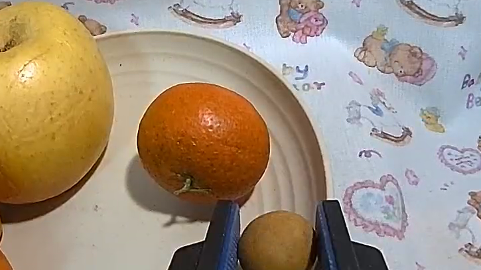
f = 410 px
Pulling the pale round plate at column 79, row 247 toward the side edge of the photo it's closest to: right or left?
left
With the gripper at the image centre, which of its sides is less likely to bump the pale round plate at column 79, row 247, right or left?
right
